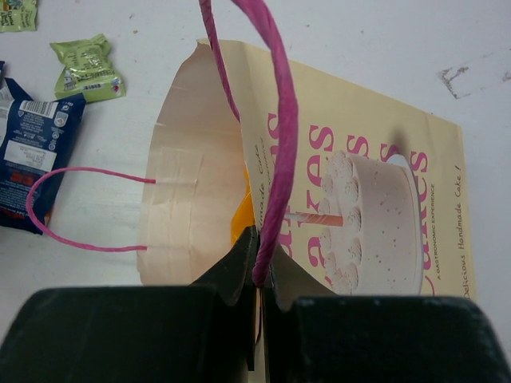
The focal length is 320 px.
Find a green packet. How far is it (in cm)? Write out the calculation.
Location: (89, 73)
Endpoints: (80, 40), (92, 101)
Size in the image = √((92 − 80)² + (101 − 40)²) = 62 px
Real size ≈ 8.5 cm
Depth = focal length × real size / size in the image = 320 × 8.5 / 62 = 43.9 cm
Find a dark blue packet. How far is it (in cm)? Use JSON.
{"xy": [37, 131], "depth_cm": 38.5}
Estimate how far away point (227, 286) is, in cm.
7.8
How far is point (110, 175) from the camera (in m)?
0.413
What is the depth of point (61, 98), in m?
0.397
